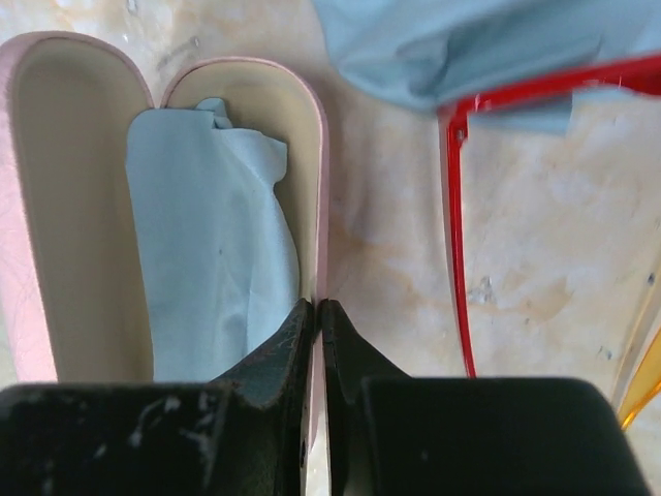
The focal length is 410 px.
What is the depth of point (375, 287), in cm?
16.5
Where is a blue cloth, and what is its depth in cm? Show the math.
Location: (219, 260)
Opposite edges: (139, 249), (287, 229)
Size in pixels = √((287 - 139)² + (249 - 229)²) = 149 px
True size ≈ 5.4 cm
Depth = focal length · true size / size in pixels = 410 · 5.4 / 149 = 14.9 cm
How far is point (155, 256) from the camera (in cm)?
14.6
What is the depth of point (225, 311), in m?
0.152
